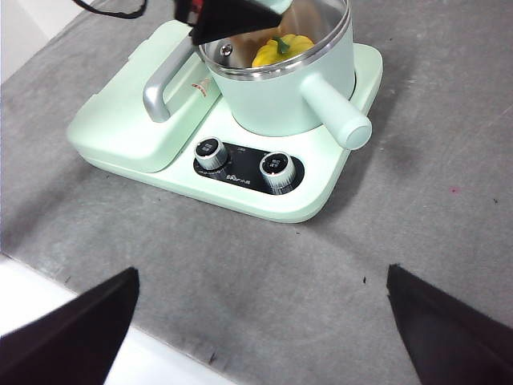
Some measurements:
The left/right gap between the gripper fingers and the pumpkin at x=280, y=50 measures 0.018m right.
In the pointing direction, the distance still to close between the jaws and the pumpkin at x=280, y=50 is 0.309m.
